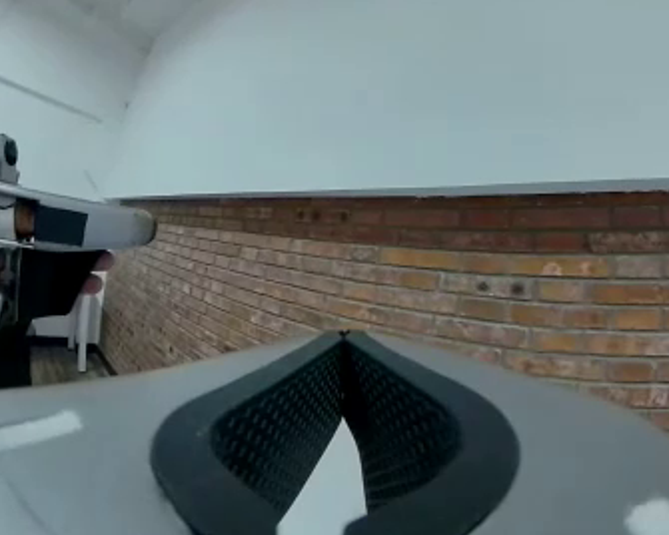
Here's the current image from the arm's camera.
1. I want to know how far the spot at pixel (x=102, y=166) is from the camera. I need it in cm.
228.3 cm
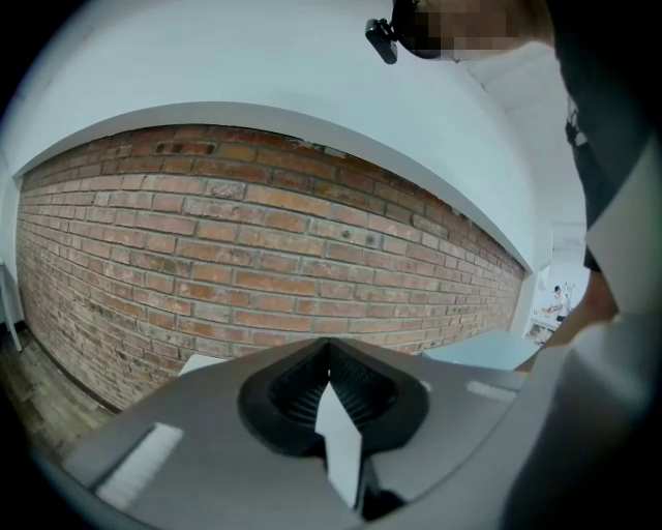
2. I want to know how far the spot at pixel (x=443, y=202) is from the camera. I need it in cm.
56.4 cm
